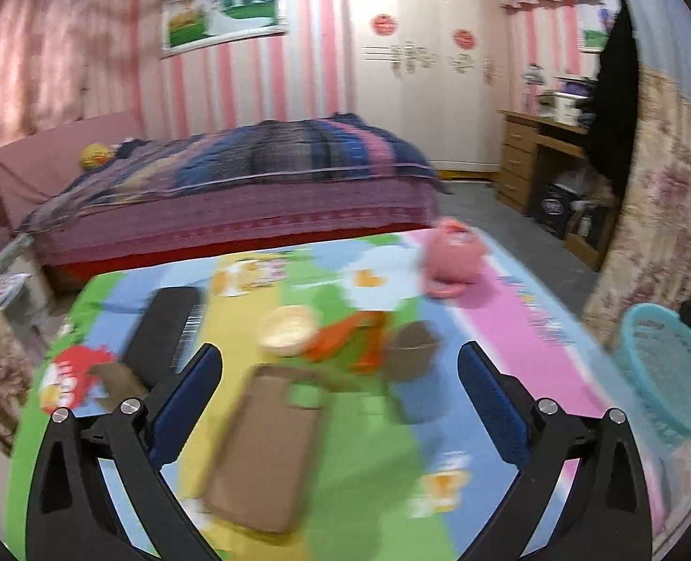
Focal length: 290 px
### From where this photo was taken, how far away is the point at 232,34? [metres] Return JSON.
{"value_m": 1.88}

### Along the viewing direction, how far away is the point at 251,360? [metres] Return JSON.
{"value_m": 0.27}

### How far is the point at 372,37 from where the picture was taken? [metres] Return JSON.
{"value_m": 1.70}

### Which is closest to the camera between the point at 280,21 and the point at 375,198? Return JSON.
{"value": "point at 375,198"}

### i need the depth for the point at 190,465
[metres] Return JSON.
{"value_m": 0.17}

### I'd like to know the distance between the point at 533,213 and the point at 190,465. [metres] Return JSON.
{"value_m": 2.24}

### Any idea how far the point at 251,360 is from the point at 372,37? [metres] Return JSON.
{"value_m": 2.48}

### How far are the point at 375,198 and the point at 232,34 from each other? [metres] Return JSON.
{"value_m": 2.51}

